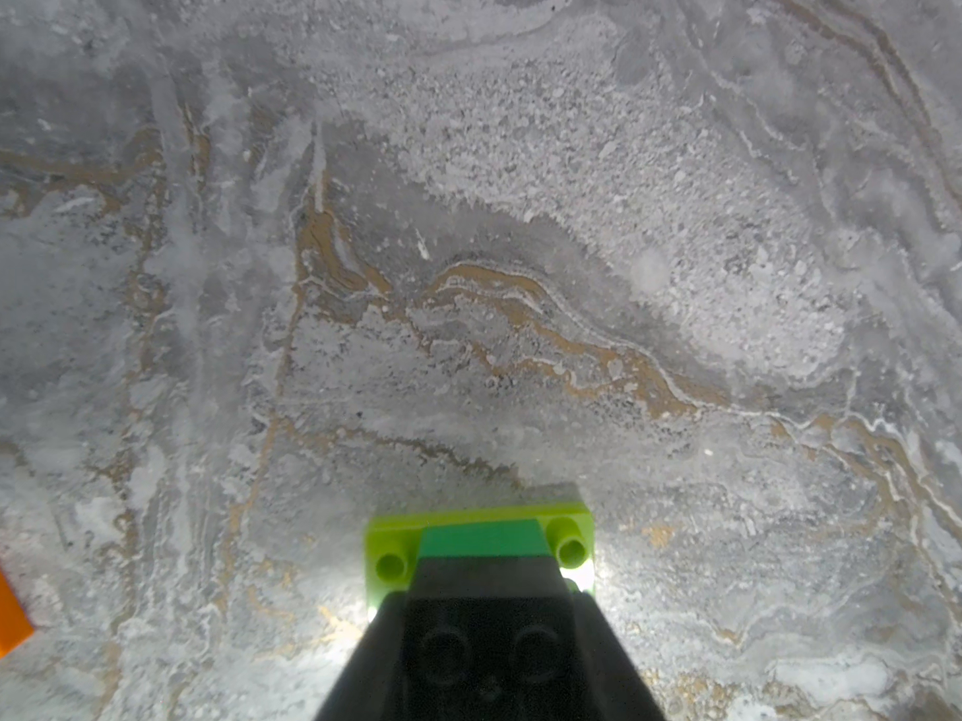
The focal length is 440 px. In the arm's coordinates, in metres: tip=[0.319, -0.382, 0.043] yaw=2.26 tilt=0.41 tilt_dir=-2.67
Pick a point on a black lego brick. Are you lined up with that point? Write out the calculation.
Black lego brick: at (487, 653)
Spot straight below the gripper: (491, 619)
Error right in the image ≈ -0.002 m
Error up in the image ≈ 0.002 m
Image right, in the arm's axes = (cos(yaw), sin(yaw)) = (cos(2.26), sin(2.26)) = (-0.636, 0.772)
Image up, in the arm's axes = (-sin(yaw), cos(yaw)) = (-0.772, -0.636)
Move = error right * image right + error up * image up = -0.002 * (-0.636, 0.772) + 0.002 * (-0.772, -0.636) = (0.000, -0.003) m
New position = tip + move = (0.319, -0.382) + (0.000, -0.003) = (0.319, -0.385) m
Length of the move = sqrt(0.000^2 + (-0.003)^2) = 0.003 m
Lined up (within 0.02 m)? 0.003 < 0.02, so yes
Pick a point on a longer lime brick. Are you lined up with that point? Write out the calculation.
Longer lime brick: at (573, 535)
Spot straight below the gripper: (491, 619)
Error right in the image ≈ 0.023 m
Error up in the image ≈ 0.008 m
Image right, in the arm's axes = (cos(yaw), sin(yaw)) = (cos(2.26), sin(2.26)) = (-0.636, 0.772)
Image up, in the arm's axes = (-sin(yaw), cos(yaw)) = (-0.772, -0.636)
Move = error right * image right + error up * image up = 0.023 * (-0.636, 0.772) + 0.008 * (-0.772, -0.636) = (-0.021, 0.013) m
New position = tip + move = (0.319, -0.382) + (-0.021, 0.013) = (0.298, -0.369) m
Length of the move = sqrt((-0.021)^2 + 0.013^2) = 0.025 m
Lined up (within 0.02 m)? 0.025 >= 0.02, so no
